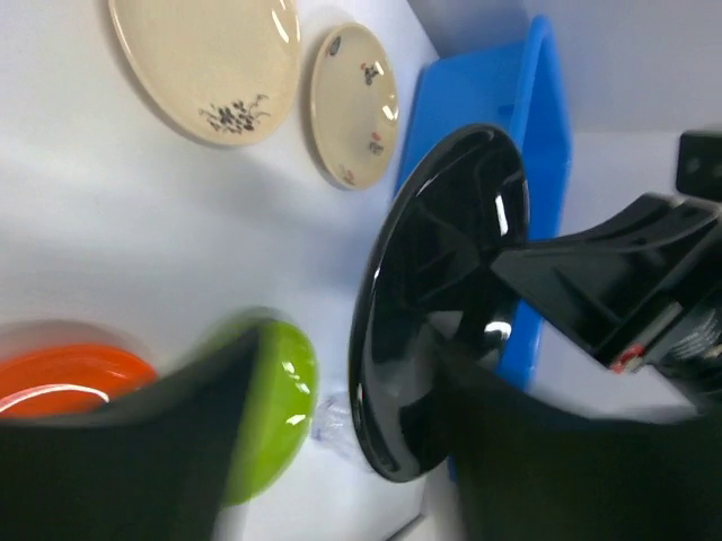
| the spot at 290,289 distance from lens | 40 cm |
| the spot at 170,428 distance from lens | 7 cm |
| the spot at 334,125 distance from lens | 41 cm |
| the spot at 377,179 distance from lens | 47 cm |
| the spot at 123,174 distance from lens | 26 cm |
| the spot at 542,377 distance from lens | 76 cm |
